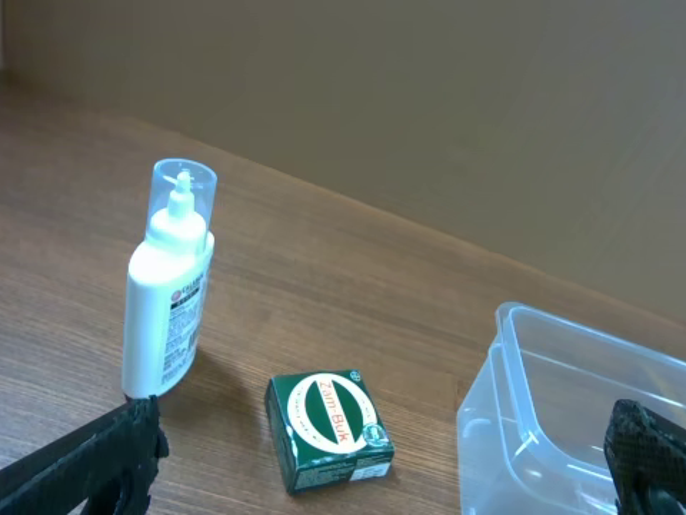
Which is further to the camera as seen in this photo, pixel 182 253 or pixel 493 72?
pixel 493 72

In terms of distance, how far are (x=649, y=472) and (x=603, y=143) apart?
55.2 cm

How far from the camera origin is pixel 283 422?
26.6 centimetres

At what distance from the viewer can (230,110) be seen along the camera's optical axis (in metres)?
0.61

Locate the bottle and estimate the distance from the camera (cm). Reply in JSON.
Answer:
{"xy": [169, 292], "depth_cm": 24.1}

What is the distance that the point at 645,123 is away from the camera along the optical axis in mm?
509

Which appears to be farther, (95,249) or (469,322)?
(469,322)

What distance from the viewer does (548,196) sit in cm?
57.3

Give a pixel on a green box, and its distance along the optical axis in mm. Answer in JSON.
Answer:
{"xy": [330, 431], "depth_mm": 267}

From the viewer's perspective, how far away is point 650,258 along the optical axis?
0.58 m

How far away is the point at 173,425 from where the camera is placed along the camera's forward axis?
274 mm

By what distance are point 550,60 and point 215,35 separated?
0.39 meters

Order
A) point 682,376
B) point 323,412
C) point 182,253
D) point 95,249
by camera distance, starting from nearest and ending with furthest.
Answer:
point 182,253 → point 323,412 → point 682,376 → point 95,249

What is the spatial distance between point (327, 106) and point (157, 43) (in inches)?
8.62

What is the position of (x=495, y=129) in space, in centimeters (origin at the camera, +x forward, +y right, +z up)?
(54.8, 18.5, 15.5)

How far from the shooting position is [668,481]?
0.07 meters

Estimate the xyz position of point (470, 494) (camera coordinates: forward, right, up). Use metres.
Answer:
(0.272, 0.077, -0.143)

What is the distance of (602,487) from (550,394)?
5.79 inches

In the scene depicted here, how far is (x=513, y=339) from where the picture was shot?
0.26 m
